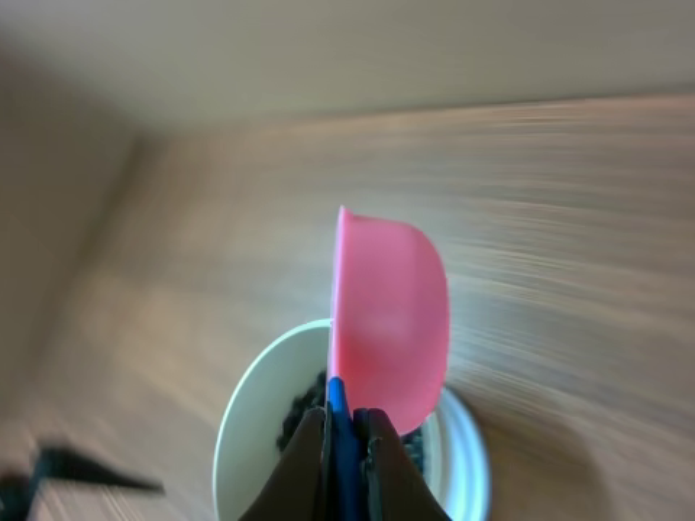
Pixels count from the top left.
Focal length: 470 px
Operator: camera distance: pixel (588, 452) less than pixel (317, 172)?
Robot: yes
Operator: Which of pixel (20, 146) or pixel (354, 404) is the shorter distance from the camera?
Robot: pixel (354, 404)
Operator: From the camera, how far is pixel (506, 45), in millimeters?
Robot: 365
